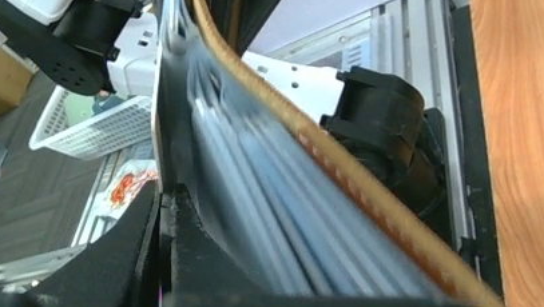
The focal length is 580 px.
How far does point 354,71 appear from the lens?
0.480m

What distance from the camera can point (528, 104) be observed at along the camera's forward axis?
1.834 ft

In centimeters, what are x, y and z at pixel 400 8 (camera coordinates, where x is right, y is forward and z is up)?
(15.9, 74.3, 18.4)

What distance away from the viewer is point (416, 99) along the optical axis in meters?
0.481

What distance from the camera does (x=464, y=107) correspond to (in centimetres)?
60.9

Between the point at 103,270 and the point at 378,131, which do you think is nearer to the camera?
the point at 103,270

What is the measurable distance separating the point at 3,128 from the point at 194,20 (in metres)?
4.262

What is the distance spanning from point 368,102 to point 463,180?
0.487ft

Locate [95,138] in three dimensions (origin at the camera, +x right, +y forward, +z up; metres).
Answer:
(-0.289, 0.912, 0.025)

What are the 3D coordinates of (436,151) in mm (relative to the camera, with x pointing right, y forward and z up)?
(153, 573, 3)

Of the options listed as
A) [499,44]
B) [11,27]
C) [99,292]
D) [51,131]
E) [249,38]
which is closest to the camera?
[99,292]

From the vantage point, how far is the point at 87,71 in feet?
1.509

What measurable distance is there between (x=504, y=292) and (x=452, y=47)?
300 millimetres

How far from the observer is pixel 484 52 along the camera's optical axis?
62.5 cm

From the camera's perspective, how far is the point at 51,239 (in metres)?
2.590

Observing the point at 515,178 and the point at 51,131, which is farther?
the point at 51,131

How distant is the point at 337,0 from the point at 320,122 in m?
0.366

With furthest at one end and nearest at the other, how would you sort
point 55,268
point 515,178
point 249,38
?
point 55,268, point 515,178, point 249,38

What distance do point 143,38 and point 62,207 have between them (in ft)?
8.000

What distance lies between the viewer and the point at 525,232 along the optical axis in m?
0.490

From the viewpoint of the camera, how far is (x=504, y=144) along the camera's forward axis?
54.8 centimetres

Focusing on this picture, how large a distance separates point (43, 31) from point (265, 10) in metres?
0.291

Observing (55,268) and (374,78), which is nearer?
(374,78)
